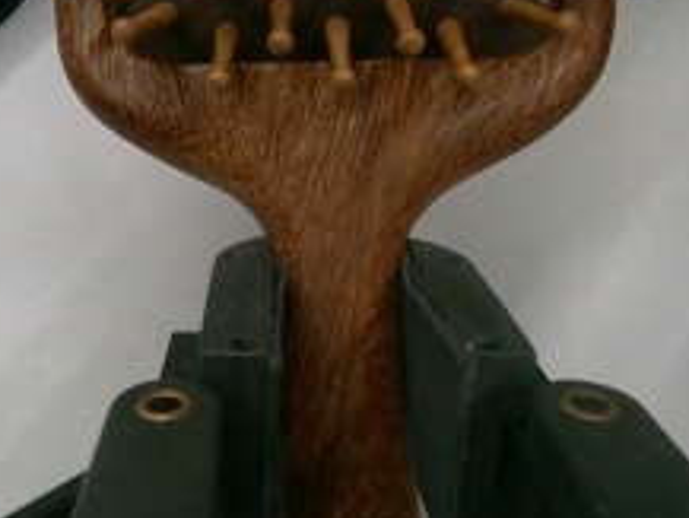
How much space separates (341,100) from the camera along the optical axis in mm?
86

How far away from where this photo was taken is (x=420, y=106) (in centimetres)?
8.7

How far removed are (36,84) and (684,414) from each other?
18.2 centimetres

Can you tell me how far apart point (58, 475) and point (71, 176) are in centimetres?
7.7

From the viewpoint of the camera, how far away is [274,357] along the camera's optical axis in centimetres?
7.3

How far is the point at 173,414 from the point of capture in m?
0.065

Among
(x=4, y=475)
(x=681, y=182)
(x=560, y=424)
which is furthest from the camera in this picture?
(x=681, y=182)

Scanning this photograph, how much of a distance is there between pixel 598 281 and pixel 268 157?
0.097 metres

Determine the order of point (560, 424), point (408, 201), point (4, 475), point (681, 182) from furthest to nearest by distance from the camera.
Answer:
point (681, 182) > point (4, 475) > point (408, 201) > point (560, 424)

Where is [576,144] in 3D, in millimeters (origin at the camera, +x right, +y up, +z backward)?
(55, 28, -173)

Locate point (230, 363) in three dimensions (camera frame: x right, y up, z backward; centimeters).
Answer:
(-1.2, -1.1, -7.1)

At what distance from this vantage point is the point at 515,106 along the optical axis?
0.293 ft

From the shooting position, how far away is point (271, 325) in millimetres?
77

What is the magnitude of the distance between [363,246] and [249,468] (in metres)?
0.031

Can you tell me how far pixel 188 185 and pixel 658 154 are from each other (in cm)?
11.3

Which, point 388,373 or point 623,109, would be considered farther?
point 623,109

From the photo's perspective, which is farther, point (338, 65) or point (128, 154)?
point (128, 154)

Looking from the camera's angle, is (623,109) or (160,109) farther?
(623,109)

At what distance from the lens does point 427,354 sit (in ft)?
0.266

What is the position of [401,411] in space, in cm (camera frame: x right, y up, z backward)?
(0.7, -1.9, -8.7)

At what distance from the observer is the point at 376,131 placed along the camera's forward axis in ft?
0.285

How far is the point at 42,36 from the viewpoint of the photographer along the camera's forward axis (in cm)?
20.0

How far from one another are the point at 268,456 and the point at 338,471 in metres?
0.013
